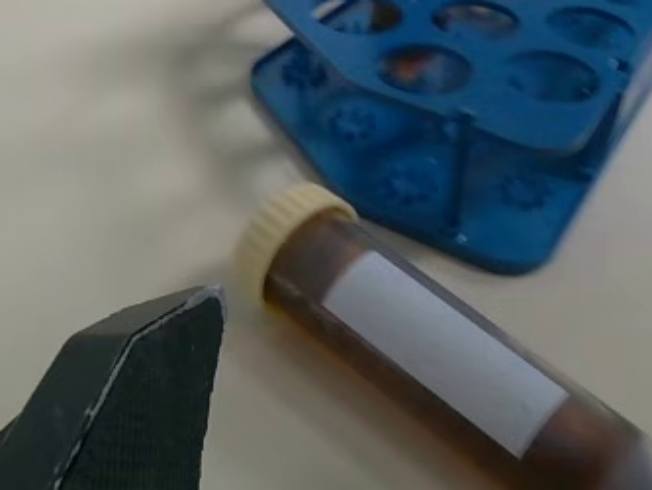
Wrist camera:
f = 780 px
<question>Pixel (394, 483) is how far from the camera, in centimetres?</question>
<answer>16.7 centimetres</answer>
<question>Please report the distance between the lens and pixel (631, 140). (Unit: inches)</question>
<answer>10.4 inches</answer>
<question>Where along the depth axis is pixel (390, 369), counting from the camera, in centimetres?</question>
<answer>16.4 centimetres</answer>
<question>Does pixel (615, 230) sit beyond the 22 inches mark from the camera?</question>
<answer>nope</answer>
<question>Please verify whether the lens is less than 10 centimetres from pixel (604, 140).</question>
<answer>nope</answer>
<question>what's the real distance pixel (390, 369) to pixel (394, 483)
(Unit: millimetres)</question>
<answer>25 millimetres</answer>
